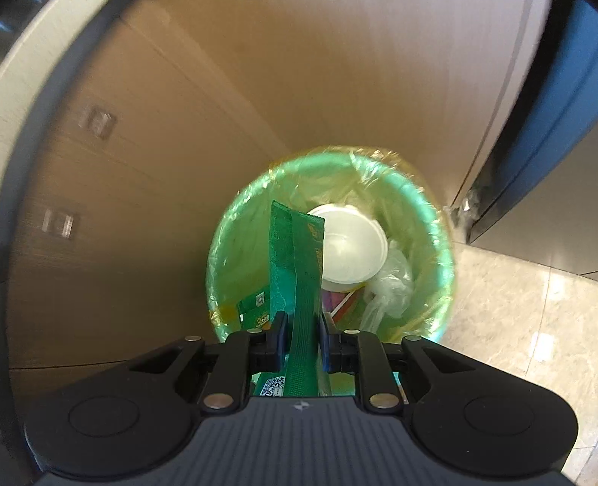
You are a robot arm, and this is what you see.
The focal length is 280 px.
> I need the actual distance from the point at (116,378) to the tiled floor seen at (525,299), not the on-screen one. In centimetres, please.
82.2 cm
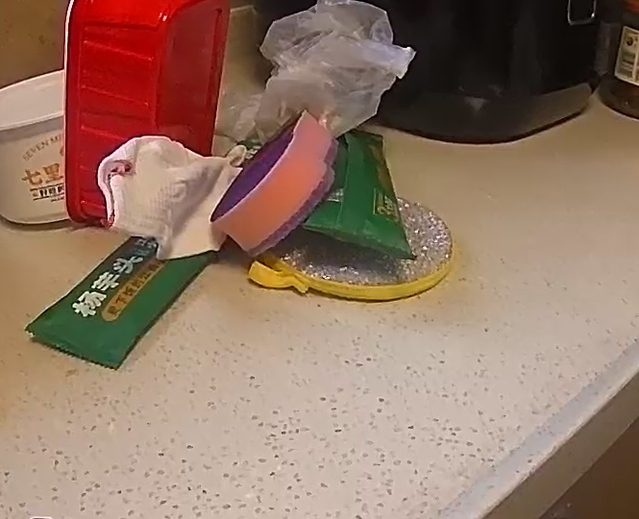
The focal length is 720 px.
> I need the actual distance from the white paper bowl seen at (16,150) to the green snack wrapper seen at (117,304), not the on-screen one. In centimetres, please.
13.8 cm
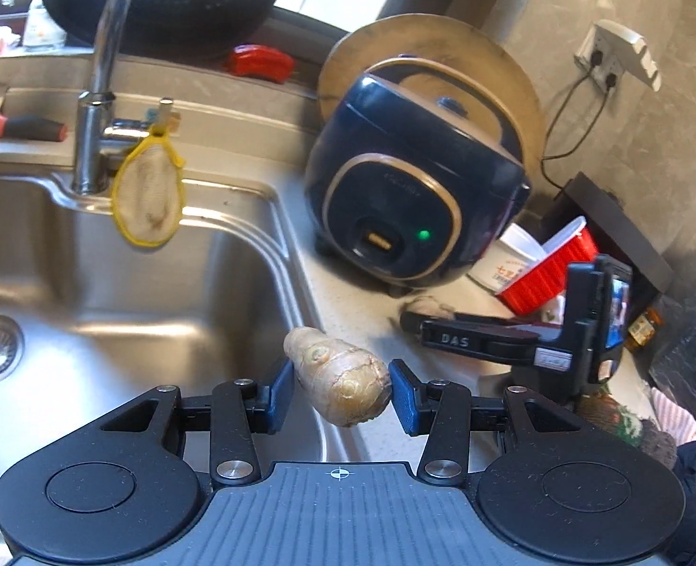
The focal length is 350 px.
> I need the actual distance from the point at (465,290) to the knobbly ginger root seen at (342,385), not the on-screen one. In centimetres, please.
38.6 cm
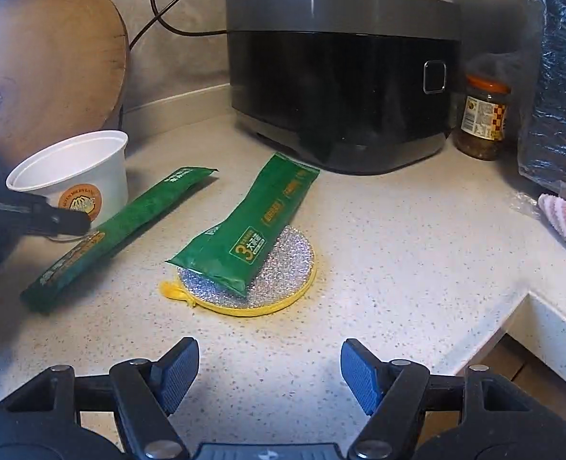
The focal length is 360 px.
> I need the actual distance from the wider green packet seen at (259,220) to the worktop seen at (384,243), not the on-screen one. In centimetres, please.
11.2 cm
